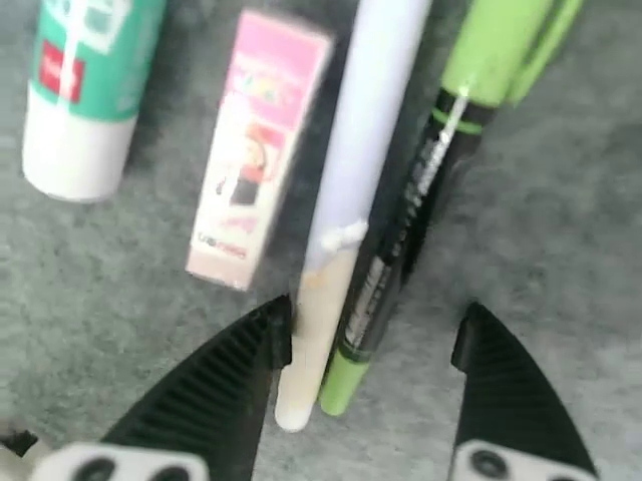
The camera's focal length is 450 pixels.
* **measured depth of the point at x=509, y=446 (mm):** 78
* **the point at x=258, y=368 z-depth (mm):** 105
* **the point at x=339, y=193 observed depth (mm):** 99
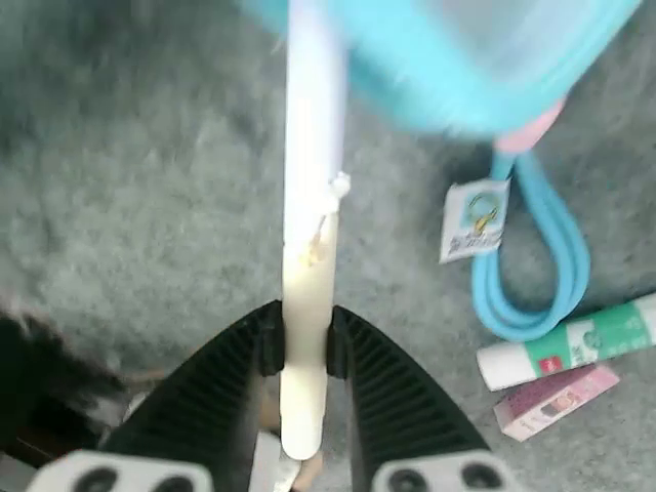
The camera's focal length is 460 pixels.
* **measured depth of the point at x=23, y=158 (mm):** 184
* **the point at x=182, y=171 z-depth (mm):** 184
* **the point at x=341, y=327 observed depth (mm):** 122
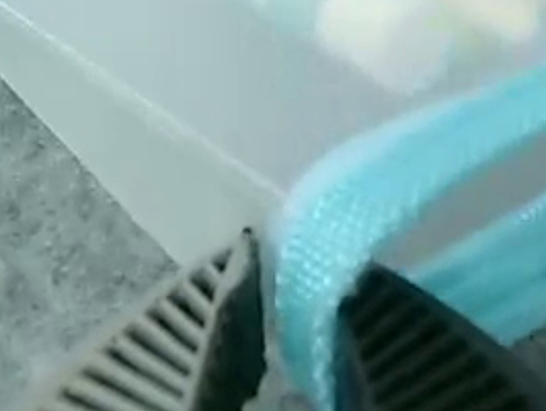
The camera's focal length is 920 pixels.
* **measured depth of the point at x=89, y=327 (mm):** 208
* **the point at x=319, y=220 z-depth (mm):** 118
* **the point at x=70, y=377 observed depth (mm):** 102
